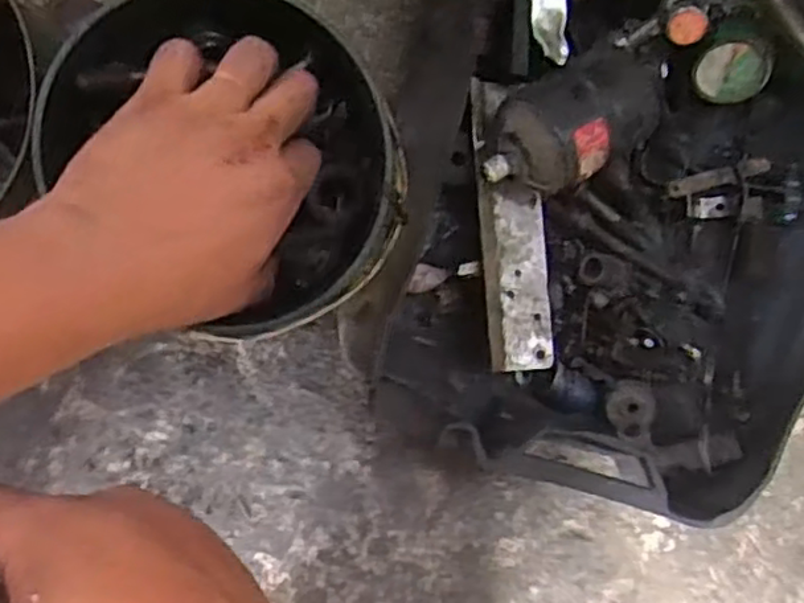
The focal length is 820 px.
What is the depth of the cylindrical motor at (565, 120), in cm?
56.1
